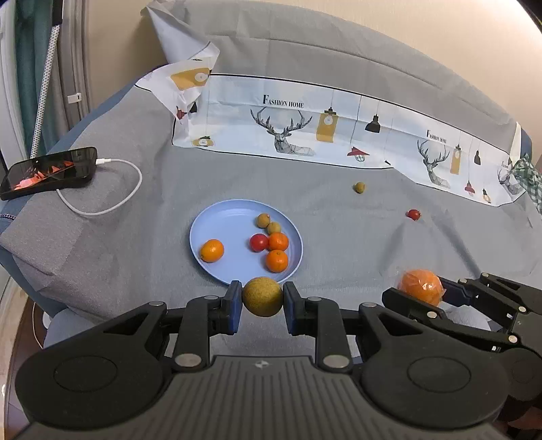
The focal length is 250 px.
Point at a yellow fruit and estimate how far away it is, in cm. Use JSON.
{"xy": [262, 292], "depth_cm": 12.7}
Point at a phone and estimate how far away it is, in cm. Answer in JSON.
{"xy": [70, 168], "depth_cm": 25.1}
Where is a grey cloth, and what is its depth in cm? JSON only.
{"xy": [128, 257], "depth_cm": 32.1}
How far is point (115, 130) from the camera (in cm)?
35.2
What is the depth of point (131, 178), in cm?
34.2
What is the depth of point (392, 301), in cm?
16.3
